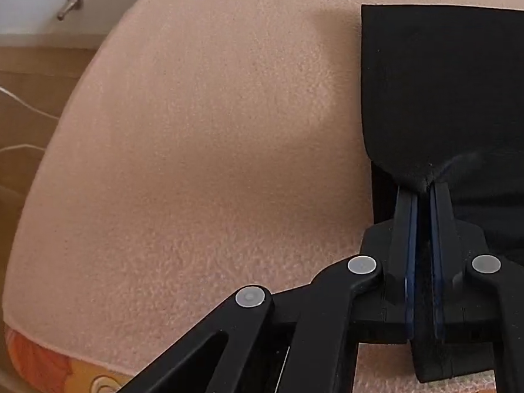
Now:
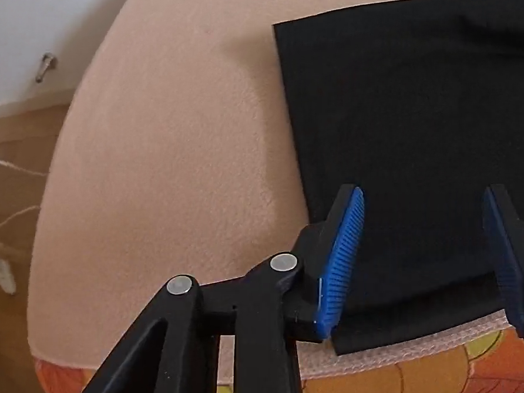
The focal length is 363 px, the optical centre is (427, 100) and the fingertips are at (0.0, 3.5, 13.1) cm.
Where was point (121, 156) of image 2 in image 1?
[159, 113]
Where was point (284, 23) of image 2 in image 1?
[371, 6]
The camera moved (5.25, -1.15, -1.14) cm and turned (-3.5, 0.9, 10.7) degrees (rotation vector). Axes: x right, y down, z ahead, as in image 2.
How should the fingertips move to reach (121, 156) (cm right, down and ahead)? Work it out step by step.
In image 1: (159, 113)
Lens distortion: too large to triangulate
Estimated depth ≈ 17.8 cm
Right of the camera ≈ -20.8 cm
Down from the camera ≈ 3.8 cm
Offset = (right, down, depth) - fingertips = (-20.8, 3.8, 17.8) - (0.0, 3.5, 13.1) = (-20.8, 0.3, 4.7) cm
Between the fingers? no
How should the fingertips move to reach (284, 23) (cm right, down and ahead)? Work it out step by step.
In image 1: (371, 6)
Lens distortion: too large to triangulate
Estimated depth ≈ 26.7 cm
Right of the camera ≈ -11.4 cm
Down from the camera ≈ -6.1 cm
Offset = (right, down, depth) - fingertips = (-11.4, -6.1, 26.7) - (0.0, 3.5, 13.1) = (-11.4, -9.6, 13.6) cm
Between the fingers? no
